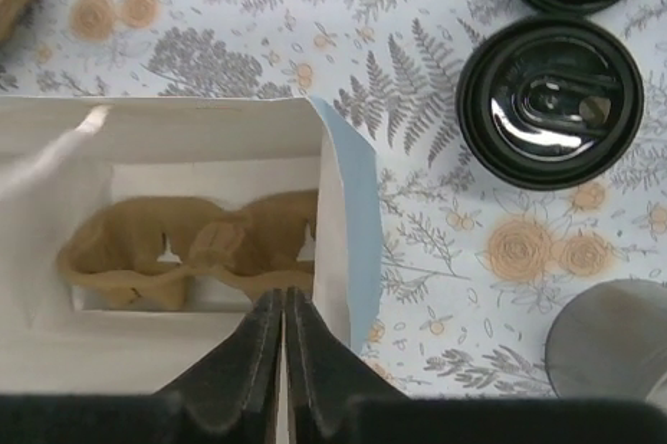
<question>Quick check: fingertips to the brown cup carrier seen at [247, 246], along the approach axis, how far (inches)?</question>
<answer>~5.6 in</answer>
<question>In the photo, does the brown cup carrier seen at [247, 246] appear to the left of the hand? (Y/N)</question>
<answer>Y</answer>
